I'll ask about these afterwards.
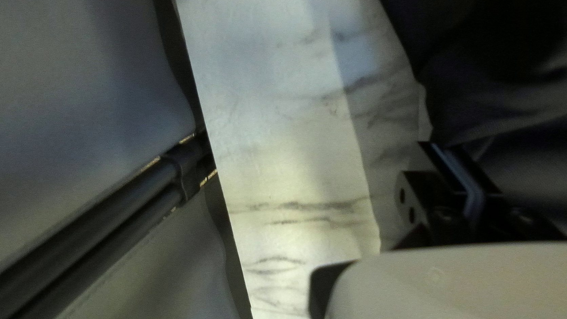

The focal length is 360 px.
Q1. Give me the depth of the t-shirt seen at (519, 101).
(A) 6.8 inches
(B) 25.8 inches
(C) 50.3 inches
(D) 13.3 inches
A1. A

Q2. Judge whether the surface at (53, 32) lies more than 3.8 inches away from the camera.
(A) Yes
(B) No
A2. A

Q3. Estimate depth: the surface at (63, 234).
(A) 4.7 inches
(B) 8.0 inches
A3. B

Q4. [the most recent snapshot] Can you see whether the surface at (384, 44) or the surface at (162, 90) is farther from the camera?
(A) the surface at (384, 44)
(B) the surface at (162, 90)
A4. B

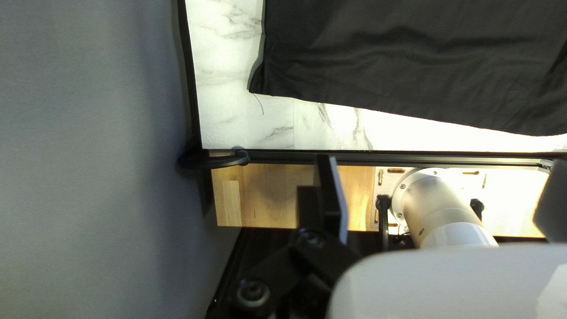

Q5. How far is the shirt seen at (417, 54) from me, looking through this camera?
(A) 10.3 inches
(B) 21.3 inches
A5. B

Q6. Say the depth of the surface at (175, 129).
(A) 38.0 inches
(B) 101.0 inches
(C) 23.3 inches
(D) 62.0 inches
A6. C

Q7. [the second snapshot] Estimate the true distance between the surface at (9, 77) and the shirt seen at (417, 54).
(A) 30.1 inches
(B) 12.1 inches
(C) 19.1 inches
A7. C

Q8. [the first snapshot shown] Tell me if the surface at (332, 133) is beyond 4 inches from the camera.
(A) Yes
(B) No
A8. A

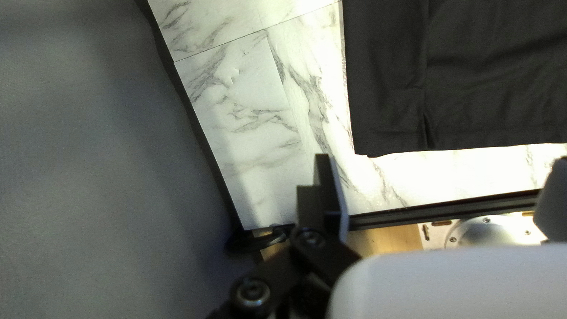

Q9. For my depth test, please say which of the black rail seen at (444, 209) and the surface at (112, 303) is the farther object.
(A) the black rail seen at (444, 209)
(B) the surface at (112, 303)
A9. A

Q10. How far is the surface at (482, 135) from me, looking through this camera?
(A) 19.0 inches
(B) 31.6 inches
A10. A

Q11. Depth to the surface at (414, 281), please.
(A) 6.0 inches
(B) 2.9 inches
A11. B

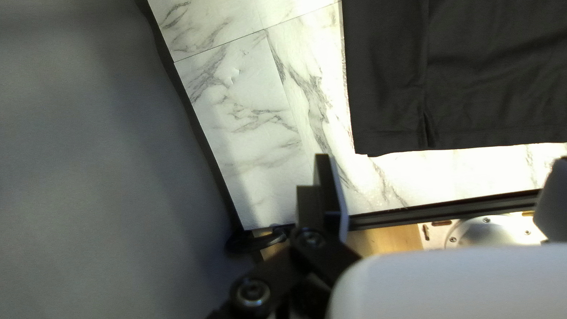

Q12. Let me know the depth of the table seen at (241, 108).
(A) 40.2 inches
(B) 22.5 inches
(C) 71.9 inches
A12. B

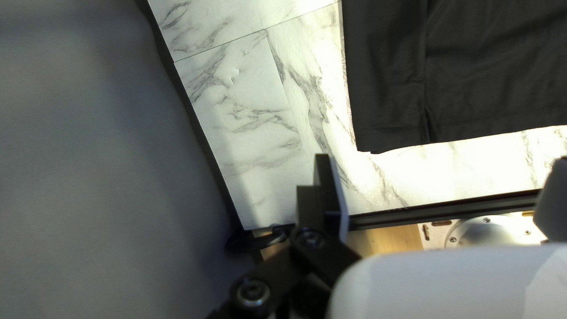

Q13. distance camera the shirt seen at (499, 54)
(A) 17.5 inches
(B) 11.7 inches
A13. A

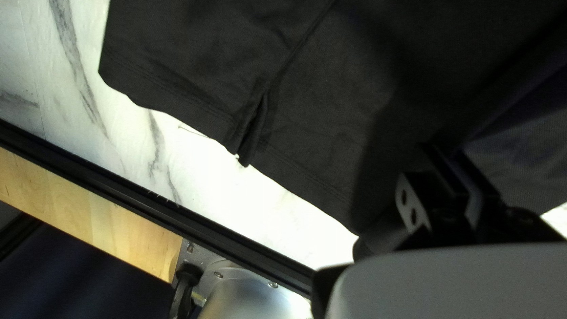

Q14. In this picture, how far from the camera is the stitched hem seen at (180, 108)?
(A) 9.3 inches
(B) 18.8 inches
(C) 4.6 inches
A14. A

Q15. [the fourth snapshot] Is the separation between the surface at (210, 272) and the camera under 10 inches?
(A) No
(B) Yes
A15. A

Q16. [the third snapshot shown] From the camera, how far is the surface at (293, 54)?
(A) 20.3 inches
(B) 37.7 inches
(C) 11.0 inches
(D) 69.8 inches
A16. A

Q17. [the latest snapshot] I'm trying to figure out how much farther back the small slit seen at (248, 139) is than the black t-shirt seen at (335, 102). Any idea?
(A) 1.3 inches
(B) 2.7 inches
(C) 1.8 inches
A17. A

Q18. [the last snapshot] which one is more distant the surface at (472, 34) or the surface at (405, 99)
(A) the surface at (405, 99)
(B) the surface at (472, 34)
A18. A

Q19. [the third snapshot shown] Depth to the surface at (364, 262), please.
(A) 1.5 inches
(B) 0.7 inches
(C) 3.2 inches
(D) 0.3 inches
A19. C

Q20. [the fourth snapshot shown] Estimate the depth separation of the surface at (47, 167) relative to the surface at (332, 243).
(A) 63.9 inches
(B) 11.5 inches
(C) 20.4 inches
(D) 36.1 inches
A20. B

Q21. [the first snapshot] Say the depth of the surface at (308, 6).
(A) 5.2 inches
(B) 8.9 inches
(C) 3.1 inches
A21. B

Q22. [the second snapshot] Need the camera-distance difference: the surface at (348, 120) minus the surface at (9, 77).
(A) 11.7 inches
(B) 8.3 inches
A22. A

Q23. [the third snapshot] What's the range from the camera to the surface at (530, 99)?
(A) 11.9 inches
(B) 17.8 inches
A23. B

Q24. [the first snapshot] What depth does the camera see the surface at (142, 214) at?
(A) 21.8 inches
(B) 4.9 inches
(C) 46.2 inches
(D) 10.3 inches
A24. D

